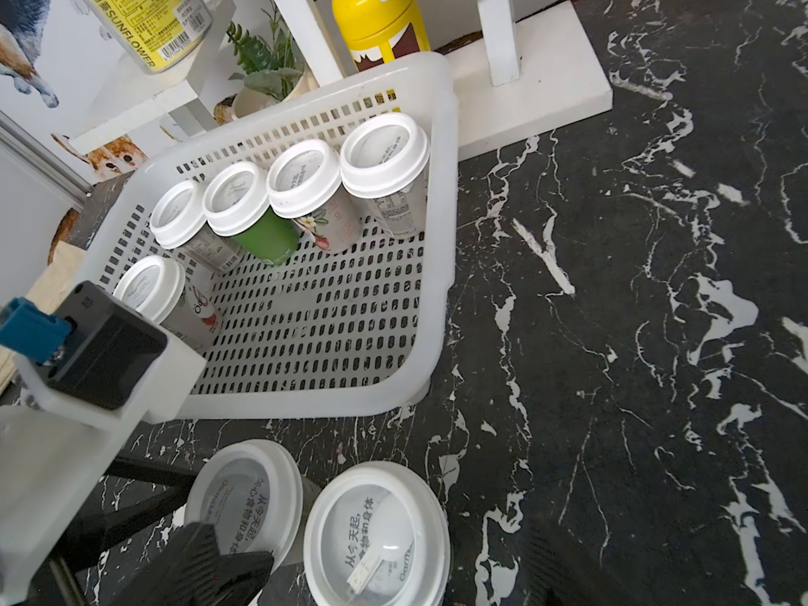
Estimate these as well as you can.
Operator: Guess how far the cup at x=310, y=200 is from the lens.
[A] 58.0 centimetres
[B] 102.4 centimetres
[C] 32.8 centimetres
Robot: C
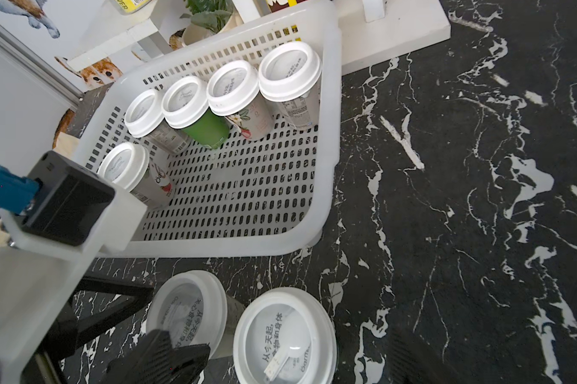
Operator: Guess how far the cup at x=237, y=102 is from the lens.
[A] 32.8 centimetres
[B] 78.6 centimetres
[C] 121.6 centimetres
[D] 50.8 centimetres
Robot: A
